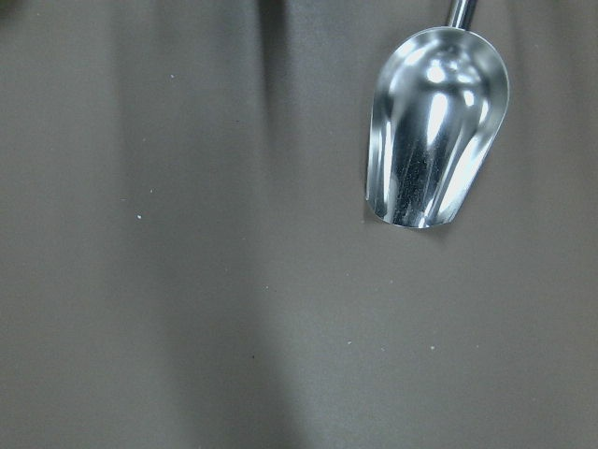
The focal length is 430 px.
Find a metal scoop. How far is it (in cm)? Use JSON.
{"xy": [441, 98], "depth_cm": 31.8}
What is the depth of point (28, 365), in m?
0.352
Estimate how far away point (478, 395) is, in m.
0.348
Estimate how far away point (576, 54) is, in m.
0.347
